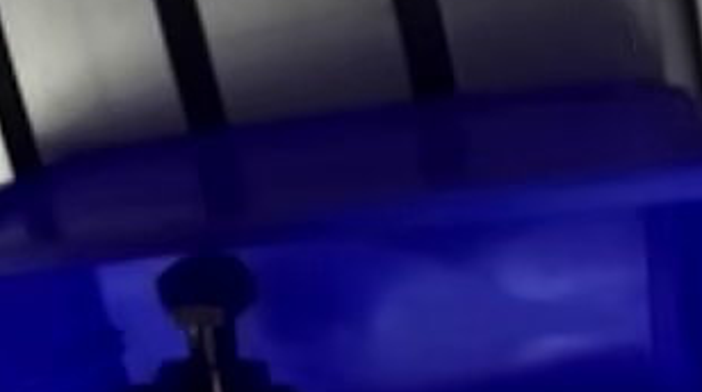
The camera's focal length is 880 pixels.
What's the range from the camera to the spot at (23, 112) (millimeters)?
205
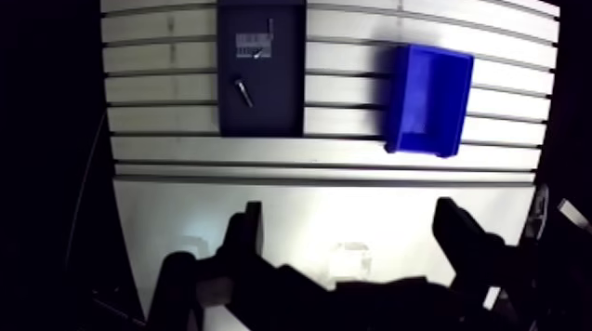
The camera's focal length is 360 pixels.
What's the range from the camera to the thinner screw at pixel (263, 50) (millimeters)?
501
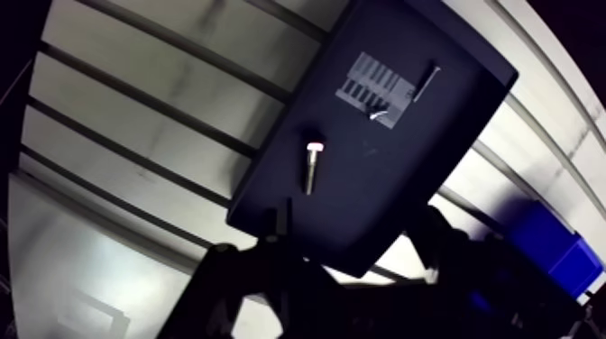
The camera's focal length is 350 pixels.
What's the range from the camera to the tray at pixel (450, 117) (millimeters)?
241
